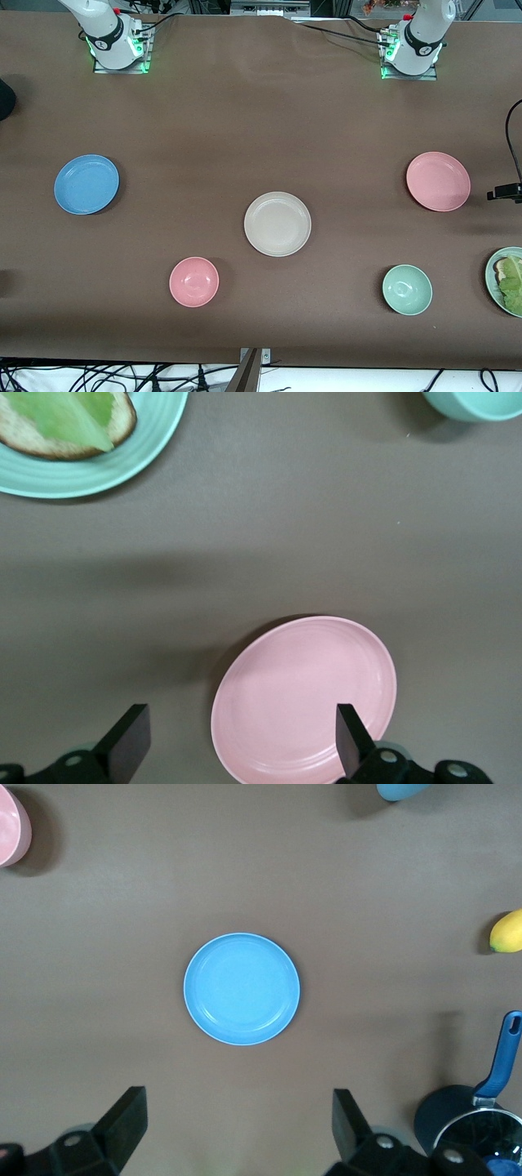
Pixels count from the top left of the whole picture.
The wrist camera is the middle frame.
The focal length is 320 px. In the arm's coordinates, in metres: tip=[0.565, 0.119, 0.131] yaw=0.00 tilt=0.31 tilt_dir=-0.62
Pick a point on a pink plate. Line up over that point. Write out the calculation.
Pink plate: pixel (303, 698)
Spot straight below the gripper: (214, 622)
Gap right in the image ≈ 0.089 m
Gap up in the image ≈ -0.097 m
Image right, in the arm's axes = (cos(yaw), sin(yaw)) = (cos(0.00), sin(0.00)) = (1.000, 0.000)
Image up, in the arm's axes = (-sin(yaw), cos(yaw)) = (0.000, 1.000)
Move = gap right × image right + gap up × image up = 0.089 × (1.000, 0.000) + (-0.097) × (0.000, 1.000) = (0.089, -0.097) m
New position = tip + move = (0.565, 0.119) + (0.089, -0.097) = (0.654, 0.022) m
Distance to move = √(0.089² + (-0.097)²) = 0.132 m
Lined up before the move (within 0.02 m)? 0.132 ≥ 0.02, so no
